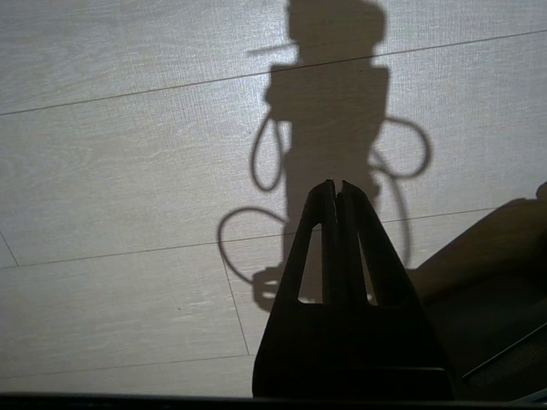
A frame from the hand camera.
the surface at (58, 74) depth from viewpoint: 43 centimetres
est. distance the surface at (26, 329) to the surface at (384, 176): 57 centimetres
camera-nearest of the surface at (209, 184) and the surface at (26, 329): The surface at (209, 184)
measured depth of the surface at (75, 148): 46 centimetres
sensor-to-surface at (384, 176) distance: 44 centimetres
